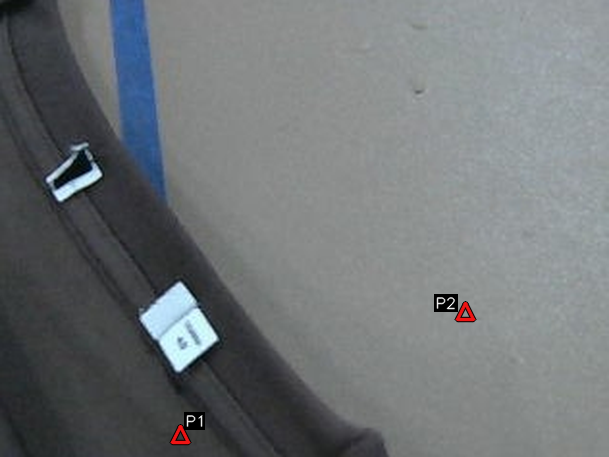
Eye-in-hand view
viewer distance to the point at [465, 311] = 0.206 m
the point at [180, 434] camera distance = 0.202 m
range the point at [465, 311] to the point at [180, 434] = 0.072 m
